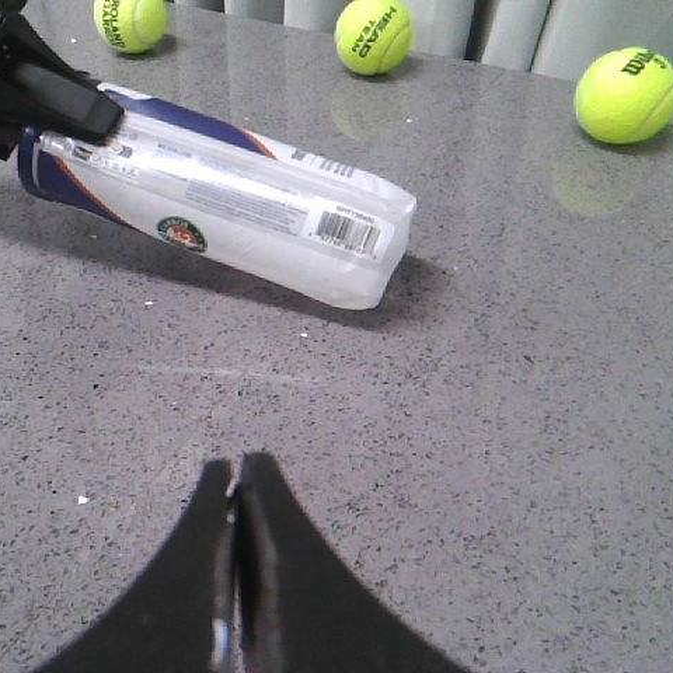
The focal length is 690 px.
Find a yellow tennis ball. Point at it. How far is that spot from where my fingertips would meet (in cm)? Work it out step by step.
Where the fingertips would meet: at (255, 509), depth ≈ 11.7 cm
Yellow tennis ball: at (132, 27), depth ≈ 64.4 cm
Ahead = object depth − fingertip depth = 64.4 − 11.7 = 52.7 cm
Right of the fingertips ≈ -10.1 cm
Down from the fingertips ≈ -30.3 cm
Total distance = √(ahead² + right² + down²) = √(52.7² + (-10.1)² + (-30.3)²) = 61.6 cm
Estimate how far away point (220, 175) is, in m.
0.365
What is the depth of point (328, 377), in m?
0.359
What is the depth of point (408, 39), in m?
0.593
